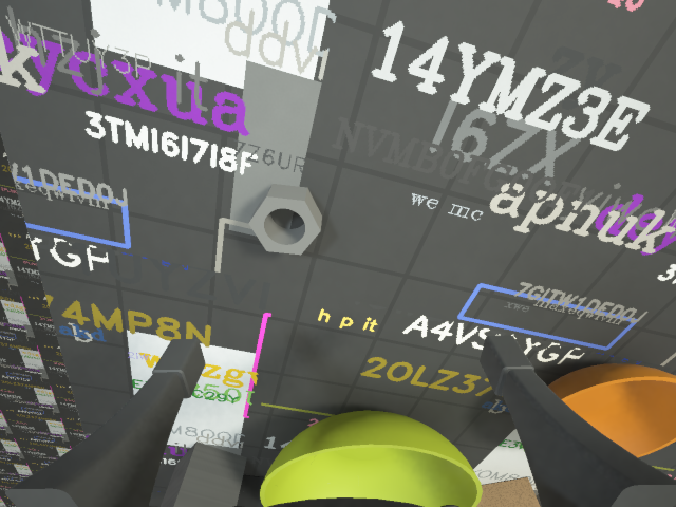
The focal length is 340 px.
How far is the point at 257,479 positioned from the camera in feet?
0.94

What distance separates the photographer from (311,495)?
0.26 metres

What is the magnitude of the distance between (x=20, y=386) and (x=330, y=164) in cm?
225.3

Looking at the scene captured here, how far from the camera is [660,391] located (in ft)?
0.66

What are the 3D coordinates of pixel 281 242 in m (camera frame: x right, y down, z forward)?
(-0.024, -0.005, 0.144)

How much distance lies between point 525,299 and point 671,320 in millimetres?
85

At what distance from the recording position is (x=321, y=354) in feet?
0.66

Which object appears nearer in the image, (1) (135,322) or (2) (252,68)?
(2) (252,68)

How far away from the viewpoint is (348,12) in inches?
4.31

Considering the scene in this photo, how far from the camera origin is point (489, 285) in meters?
0.17

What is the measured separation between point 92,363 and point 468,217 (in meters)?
0.23

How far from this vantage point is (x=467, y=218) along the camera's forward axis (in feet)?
0.49

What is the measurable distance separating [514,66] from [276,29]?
0.08 meters

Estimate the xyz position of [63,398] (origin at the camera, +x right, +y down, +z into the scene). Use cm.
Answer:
(-137.7, 72.9, 169.1)

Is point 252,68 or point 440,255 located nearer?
point 252,68

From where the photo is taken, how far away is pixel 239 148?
13.4 cm

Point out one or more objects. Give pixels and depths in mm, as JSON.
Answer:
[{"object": "nut", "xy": [281, 235], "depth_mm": 148}, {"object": "block", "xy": [205, 479], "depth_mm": 244}, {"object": "bowl", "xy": [372, 464], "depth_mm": 266}]

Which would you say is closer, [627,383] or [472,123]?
[472,123]
